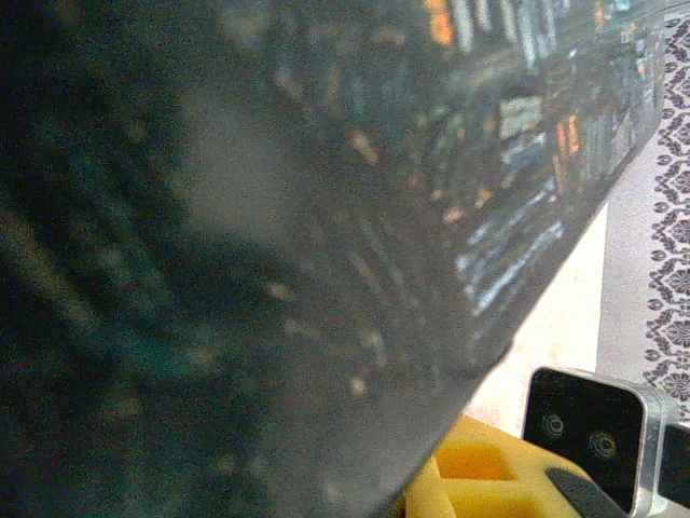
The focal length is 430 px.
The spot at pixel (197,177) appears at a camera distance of 4.3 centimetres.
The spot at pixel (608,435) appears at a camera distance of 14.4 centimetres.
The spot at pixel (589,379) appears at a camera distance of 15.4 centimetres.
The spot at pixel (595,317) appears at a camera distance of 45.2 centimetres.
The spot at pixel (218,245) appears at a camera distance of 4.4 centimetres.
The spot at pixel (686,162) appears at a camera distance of 50.2 centimetres.
